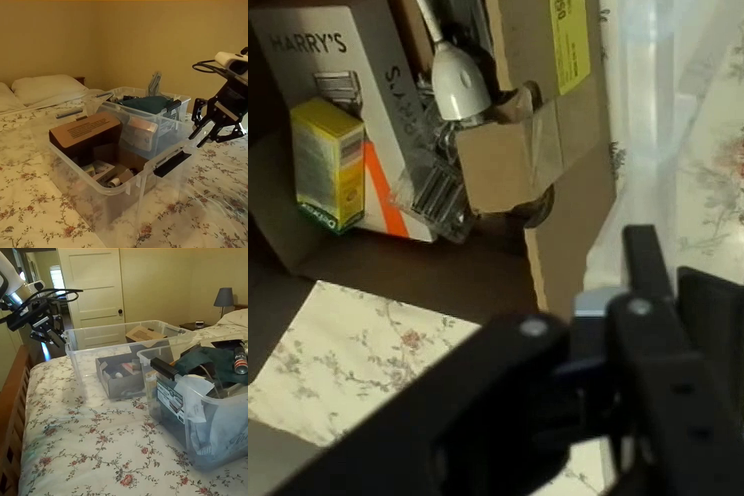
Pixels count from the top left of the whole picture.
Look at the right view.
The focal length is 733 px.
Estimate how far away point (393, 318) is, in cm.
70.0
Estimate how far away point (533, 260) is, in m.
0.454
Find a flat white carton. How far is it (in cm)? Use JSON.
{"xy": [315, 43], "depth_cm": 51.9}
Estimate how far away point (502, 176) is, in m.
0.423
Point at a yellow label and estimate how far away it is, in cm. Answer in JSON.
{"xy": [567, 8], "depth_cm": 42.7}
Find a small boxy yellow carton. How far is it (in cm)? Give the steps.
Pixel: (324, 162)
Endpoints: (325, 100), (335, 232)
Apparent size = sqrt((335 - 325)**2 + (232 - 100)**2) = 132 px
Actual size ~ 10.6 cm
Depth = focal length * actual size / apparent size = 733 * 10.6 / 132 = 58.9 cm
